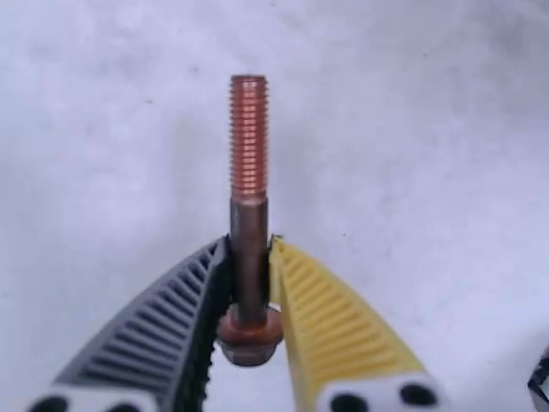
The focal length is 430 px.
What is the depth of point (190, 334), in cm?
9.0
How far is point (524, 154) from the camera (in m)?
0.167
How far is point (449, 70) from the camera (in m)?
0.151
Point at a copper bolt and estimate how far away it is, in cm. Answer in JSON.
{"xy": [250, 334], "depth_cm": 12.6}
